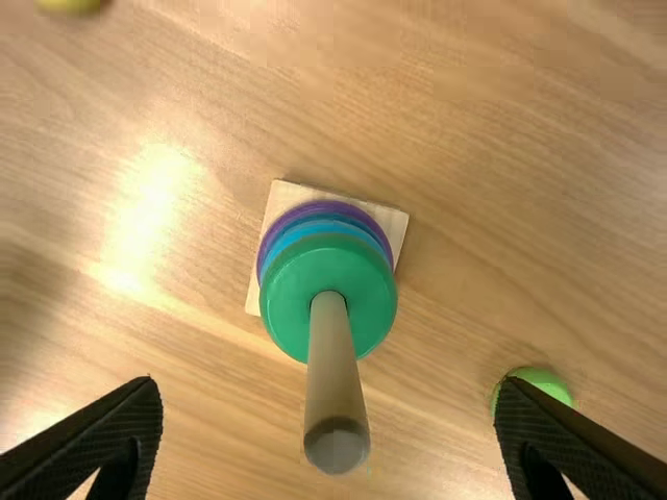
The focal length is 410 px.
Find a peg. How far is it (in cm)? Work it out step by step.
Location: (336, 380)
Opposite edges: (306, 383), (360, 383)
Apparent size = 360 − 306 = 54 px
True size ≈ 1.4 cm
Depth = focal length × true size ÷ apparent size = 410 × 1.4 ÷ 54 = 10.6 cm
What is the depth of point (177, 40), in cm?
23.4
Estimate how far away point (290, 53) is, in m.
0.24
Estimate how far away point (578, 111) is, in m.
0.25
